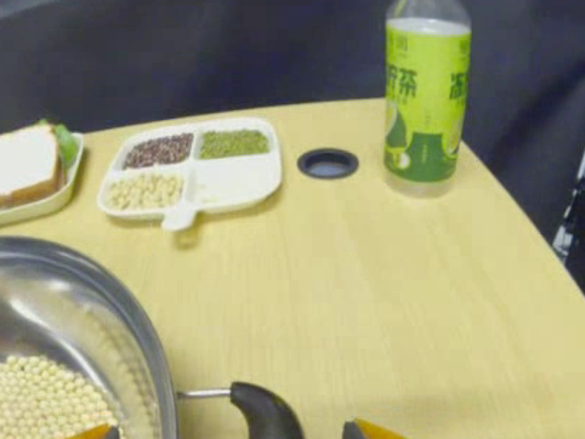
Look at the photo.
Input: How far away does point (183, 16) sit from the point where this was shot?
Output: 57.0 cm from the camera.
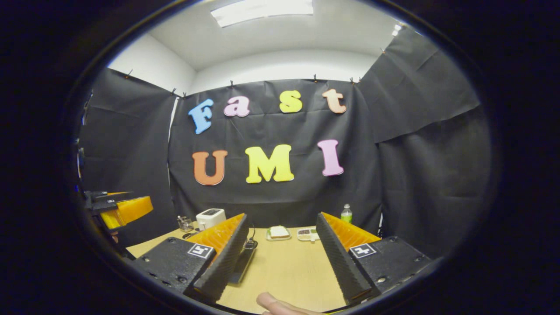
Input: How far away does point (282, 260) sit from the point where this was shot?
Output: 47.7 cm from the camera.
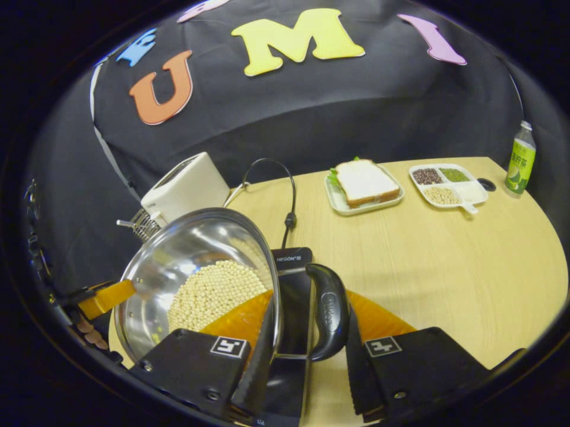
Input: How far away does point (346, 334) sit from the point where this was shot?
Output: 8.2 cm from the camera.
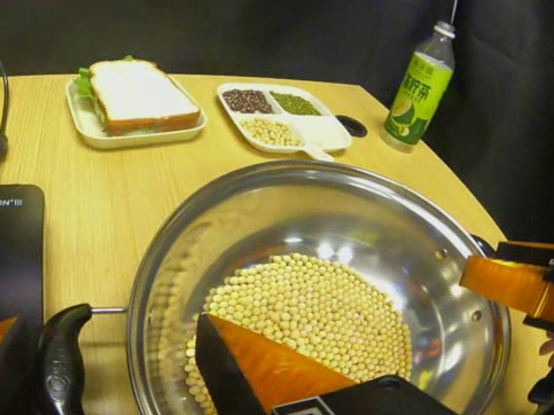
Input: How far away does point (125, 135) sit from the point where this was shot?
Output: 32.5 cm from the camera.
